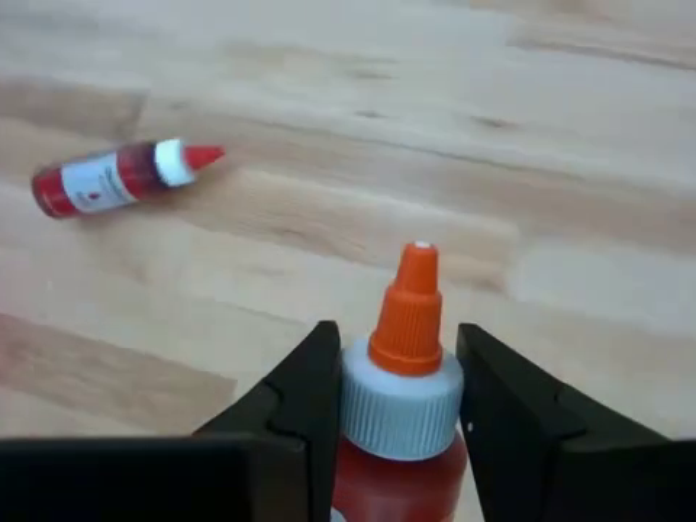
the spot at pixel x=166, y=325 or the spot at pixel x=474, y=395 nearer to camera The spot at pixel x=474, y=395.
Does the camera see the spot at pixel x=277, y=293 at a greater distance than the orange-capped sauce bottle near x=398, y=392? Yes.
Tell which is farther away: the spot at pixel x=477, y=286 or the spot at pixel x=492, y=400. The spot at pixel x=477, y=286.
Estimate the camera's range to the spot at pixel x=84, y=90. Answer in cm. Approx. 33.0 cm.
